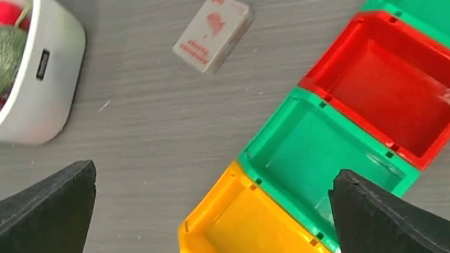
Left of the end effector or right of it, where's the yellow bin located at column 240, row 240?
right
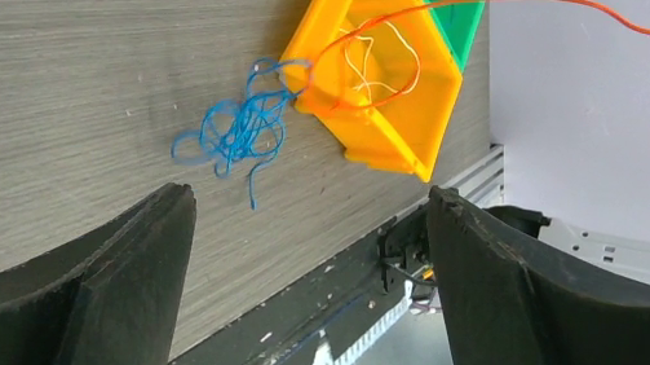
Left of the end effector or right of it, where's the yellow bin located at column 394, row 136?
right
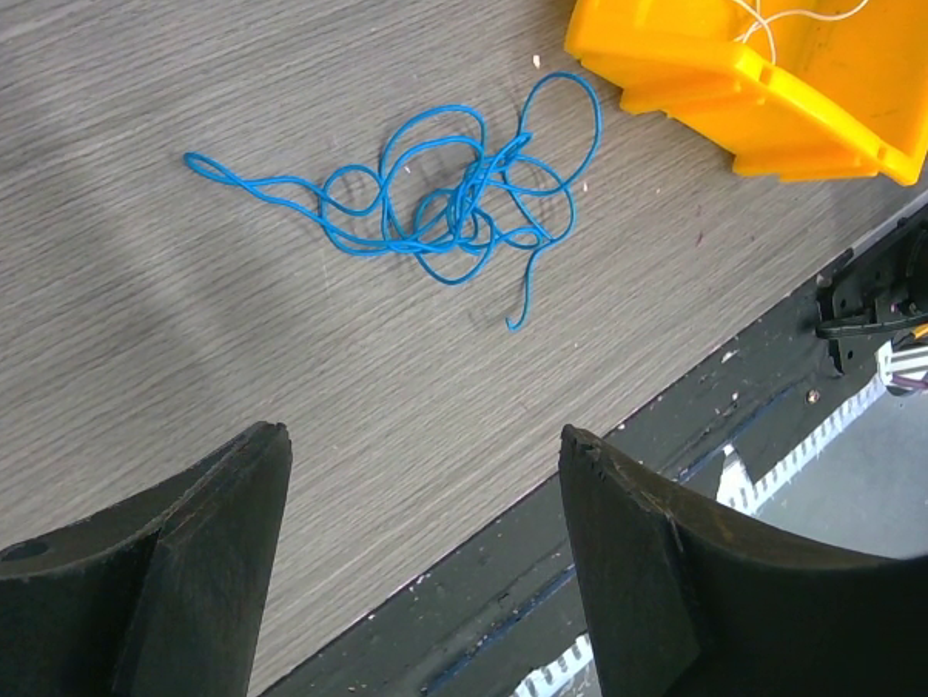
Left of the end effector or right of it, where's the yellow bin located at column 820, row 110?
right
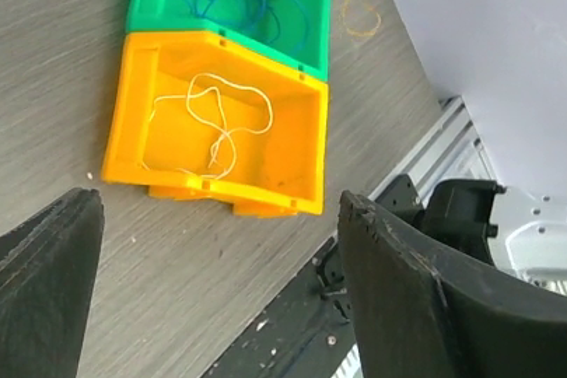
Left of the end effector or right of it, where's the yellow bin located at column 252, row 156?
right
